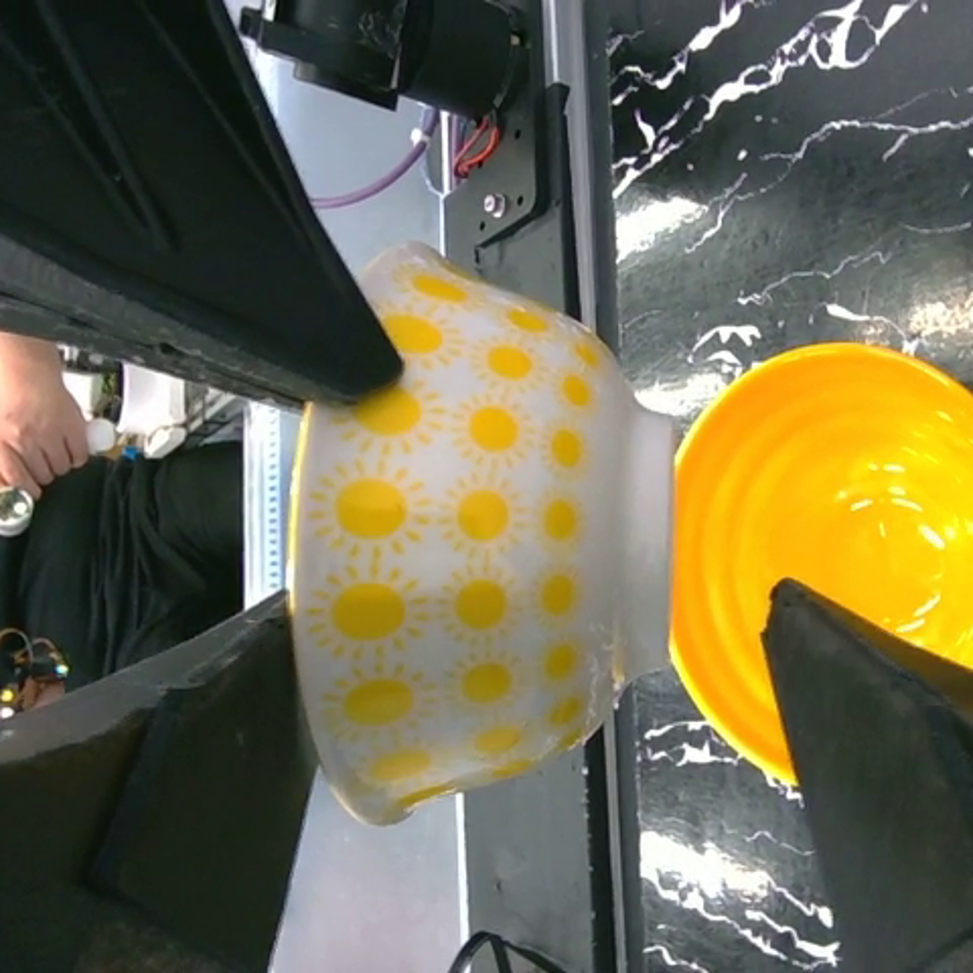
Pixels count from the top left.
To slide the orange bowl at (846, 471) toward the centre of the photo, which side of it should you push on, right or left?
Right
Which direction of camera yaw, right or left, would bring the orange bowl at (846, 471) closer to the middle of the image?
Right
